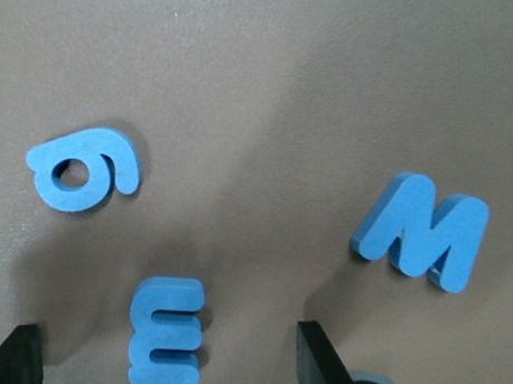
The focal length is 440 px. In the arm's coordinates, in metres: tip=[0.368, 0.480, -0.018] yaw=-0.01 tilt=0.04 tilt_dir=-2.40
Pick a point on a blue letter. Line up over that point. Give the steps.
Blue letter: at (438, 241)
Where the gripper would land: (169, 328)
Offset right in the image ≈ 0.090 m
Offset up in the image ≈ 0.039 m
Image right, in the arm's axes = (cos(yaw), sin(yaw)) = (cos(-0.01), sin(-0.01)) = (1.000, -0.010)
Image up, in the arm's axes = (-sin(yaw), cos(yaw)) = (0.010, 1.000)
Move = offset right × image right + offset up × image up = 0.090 × (1.000, -0.010) + 0.039 × (0.010, 1.000) = (0.090, 0.038) m
New position = tip + move = (0.368, 0.480) + (0.090, 0.038) = (0.458, 0.518) m
Distance to move = √(0.090² + 0.038²) = 0.098 m
Lined up before the move (within 0.02 m)? 0.098 ≥ 0.02, so no
